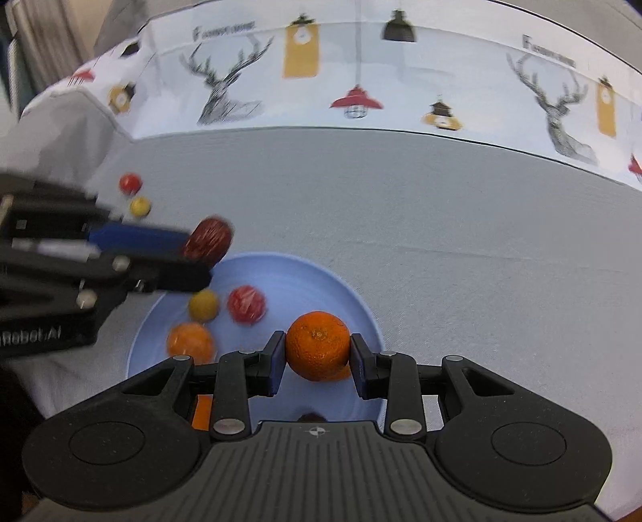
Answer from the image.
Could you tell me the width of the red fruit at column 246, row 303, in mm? 30
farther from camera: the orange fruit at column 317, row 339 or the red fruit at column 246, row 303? red fruit
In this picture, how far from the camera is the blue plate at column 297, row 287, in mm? 246
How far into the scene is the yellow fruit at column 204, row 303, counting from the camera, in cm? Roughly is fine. 23
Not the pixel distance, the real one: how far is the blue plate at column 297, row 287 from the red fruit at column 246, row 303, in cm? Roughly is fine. 5
